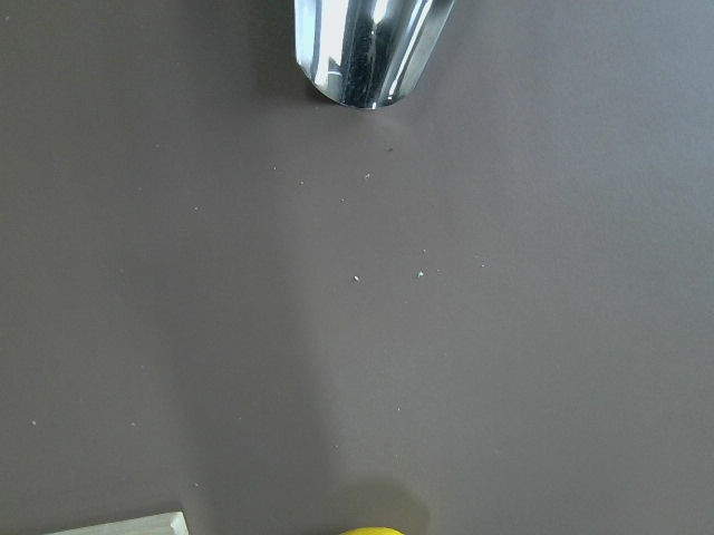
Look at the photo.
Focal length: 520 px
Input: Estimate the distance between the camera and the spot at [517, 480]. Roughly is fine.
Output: The camera's distance to the spot at [517, 480] comes out to 33 centimetres.
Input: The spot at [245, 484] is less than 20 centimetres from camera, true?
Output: no
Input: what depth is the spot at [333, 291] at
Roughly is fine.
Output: The camera is separated from the spot at [333, 291] by 32 centimetres.
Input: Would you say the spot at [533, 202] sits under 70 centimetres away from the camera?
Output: yes
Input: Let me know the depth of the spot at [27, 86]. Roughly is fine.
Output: Seen from the camera, the spot at [27, 86] lies at a depth of 31 centimetres.
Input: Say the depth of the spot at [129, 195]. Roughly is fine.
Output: The depth of the spot at [129, 195] is 32 centimetres.
